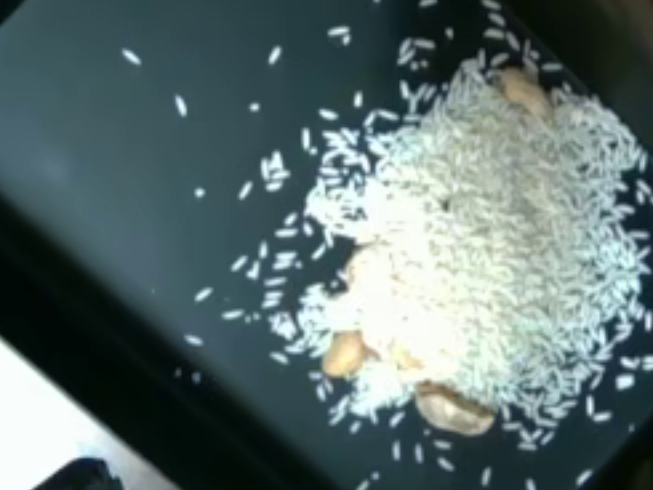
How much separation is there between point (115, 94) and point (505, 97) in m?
0.13

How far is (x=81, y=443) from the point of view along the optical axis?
29.4 centimetres

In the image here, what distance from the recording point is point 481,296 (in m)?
0.29

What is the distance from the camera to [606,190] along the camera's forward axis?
0.959ft

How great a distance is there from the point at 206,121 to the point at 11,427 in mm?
119

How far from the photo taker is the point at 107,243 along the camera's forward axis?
0.28m

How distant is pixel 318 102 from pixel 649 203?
0.12 meters

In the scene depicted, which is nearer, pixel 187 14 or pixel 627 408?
pixel 187 14

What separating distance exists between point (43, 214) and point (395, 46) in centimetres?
12.5

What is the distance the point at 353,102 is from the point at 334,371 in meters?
0.09

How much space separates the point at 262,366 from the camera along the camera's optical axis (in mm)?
292

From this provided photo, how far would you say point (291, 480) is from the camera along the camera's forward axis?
0.30 metres

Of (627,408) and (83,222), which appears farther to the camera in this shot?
(627,408)

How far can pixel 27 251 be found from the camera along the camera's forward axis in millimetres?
282

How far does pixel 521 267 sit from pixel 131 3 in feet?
0.50

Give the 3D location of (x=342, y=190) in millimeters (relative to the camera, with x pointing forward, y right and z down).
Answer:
(285, 6, -18)

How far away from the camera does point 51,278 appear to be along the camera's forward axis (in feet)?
0.93

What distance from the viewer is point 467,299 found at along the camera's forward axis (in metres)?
0.29

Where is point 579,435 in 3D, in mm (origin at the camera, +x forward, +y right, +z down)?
(305, 90, 67)

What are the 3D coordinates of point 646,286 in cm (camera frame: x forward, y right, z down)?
(29.9, 11.2, 1.4)
